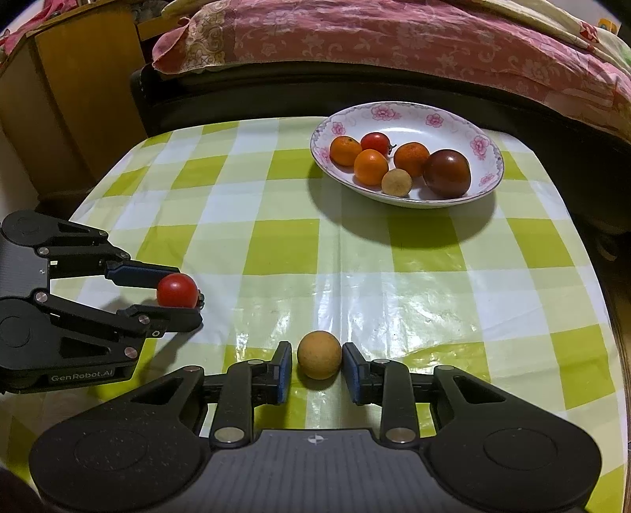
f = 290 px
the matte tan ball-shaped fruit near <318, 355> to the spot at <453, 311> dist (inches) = 3.9
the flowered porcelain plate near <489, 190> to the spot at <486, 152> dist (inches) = 3.1
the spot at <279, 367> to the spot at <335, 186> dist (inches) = 7.7
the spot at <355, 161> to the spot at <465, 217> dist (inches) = 4.2
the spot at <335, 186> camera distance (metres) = 0.261
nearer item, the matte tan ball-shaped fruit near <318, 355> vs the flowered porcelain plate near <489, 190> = matte tan ball-shaped fruit
